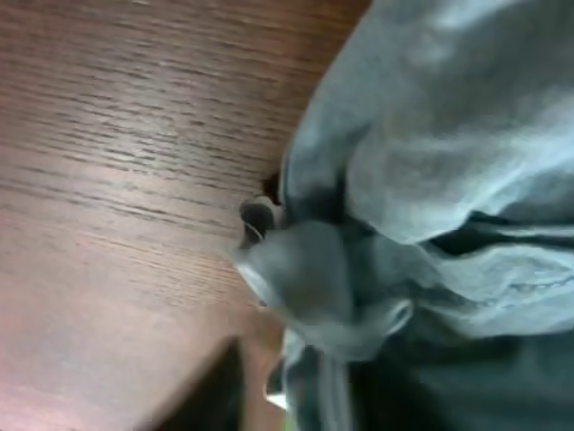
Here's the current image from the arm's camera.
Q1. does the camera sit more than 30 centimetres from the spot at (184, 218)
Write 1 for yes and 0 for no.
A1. 0

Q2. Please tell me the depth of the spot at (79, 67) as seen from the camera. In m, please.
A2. 0.094 metres

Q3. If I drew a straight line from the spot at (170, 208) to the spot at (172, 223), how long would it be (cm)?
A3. 0.6 centimetres

